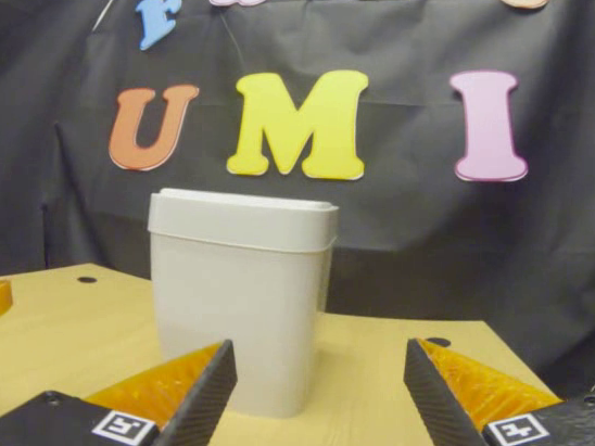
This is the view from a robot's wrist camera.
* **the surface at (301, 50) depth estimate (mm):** 818
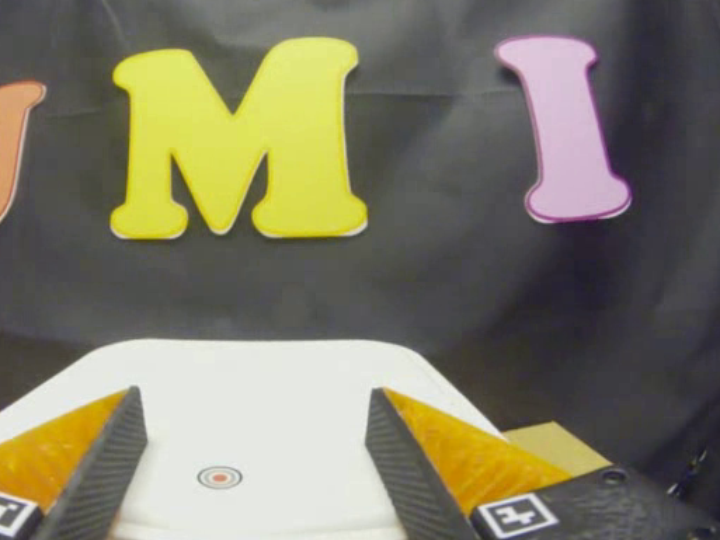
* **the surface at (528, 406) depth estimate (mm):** 617
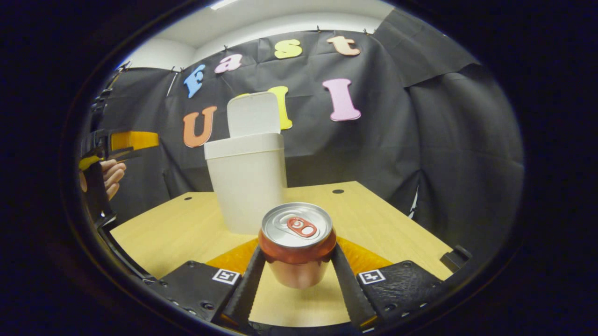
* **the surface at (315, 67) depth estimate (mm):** 691
